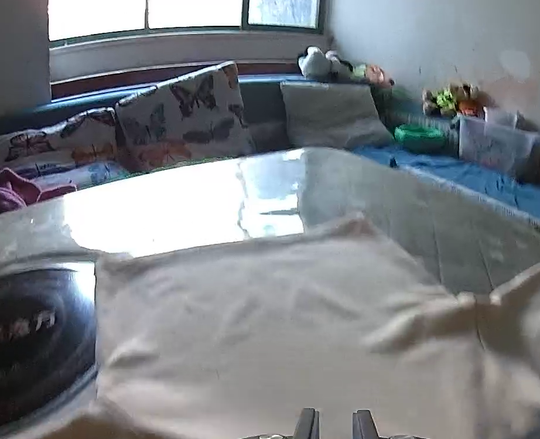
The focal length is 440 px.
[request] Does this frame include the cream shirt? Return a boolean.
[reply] True
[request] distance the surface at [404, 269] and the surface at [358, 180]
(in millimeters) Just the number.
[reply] 296
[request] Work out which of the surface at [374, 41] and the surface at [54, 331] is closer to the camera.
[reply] surface at [54, 331]
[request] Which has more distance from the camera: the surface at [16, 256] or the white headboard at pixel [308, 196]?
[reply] No white headboard in this image
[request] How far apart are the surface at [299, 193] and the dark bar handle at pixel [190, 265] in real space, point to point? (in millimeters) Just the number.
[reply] No dark bar handle visible
